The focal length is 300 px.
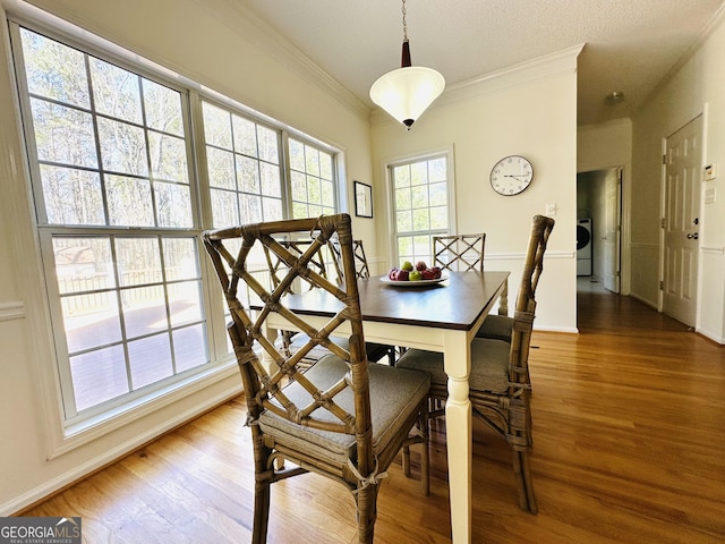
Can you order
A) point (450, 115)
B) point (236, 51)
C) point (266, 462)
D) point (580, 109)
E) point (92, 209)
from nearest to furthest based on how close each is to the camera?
point (266, 462) < point (92, 209) < point (236, 51) < point (450, 115) < point (580, 109)

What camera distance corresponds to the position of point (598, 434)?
4.80 ft

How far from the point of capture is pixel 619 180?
4551 mm

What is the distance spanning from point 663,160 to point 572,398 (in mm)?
3472

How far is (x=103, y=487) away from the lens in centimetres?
129

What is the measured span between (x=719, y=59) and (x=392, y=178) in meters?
2.96

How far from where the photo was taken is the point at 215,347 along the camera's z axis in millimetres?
2006

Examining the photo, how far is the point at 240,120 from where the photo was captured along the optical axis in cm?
225

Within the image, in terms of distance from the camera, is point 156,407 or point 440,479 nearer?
point 440,479

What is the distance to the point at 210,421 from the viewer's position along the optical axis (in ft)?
5.83

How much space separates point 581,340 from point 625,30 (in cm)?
266

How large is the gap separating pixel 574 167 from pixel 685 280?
5.52 ft

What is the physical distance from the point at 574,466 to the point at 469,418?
30.9 inches

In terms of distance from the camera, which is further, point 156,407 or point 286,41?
point 286,41

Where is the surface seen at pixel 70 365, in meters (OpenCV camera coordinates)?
(-1.34, 0.43, 1.38)

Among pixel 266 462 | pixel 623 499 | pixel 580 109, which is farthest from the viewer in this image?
pixel 580 109

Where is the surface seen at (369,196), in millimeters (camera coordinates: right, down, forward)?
(95, -970, 3842)

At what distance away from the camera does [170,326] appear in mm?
1781

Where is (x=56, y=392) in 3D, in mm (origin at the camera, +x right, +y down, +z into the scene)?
(-1321, 520, 1286)

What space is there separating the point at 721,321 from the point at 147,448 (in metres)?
4.22

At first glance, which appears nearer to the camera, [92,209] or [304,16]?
[92,209]

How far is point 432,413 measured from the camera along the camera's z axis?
1.21 metres

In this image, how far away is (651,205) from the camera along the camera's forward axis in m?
3.85
